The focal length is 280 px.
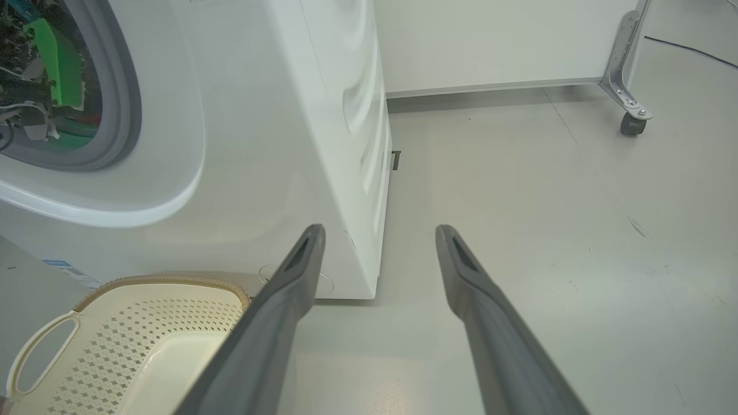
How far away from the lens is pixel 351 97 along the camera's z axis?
0.343 metres

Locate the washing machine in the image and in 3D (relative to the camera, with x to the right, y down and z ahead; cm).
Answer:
[277, 116], at (-7.3, -8.7, 22.6)

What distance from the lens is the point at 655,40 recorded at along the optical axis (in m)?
0.958

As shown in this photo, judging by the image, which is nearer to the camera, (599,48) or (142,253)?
(142,253)

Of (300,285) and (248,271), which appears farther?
(248,271)

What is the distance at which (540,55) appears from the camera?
67.4 centimetres

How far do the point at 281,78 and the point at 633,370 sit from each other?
20.14 inches

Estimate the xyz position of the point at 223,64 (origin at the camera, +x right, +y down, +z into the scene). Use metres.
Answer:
(-0.102, -0.113, 0.199)

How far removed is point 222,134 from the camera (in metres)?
0.241

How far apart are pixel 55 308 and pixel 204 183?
1.987ft

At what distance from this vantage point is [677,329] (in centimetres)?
36.5

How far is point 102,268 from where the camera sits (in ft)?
1.473

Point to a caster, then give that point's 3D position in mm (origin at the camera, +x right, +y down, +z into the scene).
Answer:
(631, 124), at (589, -227, 619)

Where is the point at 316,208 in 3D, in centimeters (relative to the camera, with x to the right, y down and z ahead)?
(-5.6, -1.8, 30.1)

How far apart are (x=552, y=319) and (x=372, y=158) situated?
0.362 m

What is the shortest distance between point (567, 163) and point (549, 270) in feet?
0.982

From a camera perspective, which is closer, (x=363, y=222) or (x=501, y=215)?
(x=363, y=222)

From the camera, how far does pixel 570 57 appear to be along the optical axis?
669mm

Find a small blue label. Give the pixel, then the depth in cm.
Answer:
[66,268], 46.9 cm

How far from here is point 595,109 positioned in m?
0.740

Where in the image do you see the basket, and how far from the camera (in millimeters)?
(173,323), 454 millimeters
